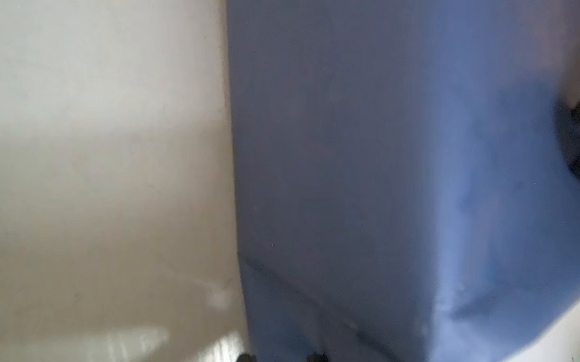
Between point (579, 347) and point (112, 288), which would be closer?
point (112, 288)

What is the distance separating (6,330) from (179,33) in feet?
0.293

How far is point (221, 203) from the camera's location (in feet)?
0.361

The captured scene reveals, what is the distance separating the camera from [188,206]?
0.103m

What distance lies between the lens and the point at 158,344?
0.098 m

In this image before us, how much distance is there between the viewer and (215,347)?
109 mm

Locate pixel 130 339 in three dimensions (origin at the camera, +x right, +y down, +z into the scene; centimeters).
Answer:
(-4.8, 4.5, 9.3)

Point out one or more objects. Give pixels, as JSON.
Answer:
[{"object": "paper", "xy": [396, 131]}]

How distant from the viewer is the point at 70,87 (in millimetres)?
82

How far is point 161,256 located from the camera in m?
0.098

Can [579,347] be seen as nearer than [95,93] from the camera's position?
No

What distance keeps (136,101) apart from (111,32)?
18 mm

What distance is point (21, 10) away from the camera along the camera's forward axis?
3.02 inches

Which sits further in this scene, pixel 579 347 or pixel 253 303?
pixel 579 347

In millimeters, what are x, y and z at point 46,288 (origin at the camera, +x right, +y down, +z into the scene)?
(-64, 27, 80)

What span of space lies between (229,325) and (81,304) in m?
0.048

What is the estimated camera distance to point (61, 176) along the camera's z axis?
0.266 feet
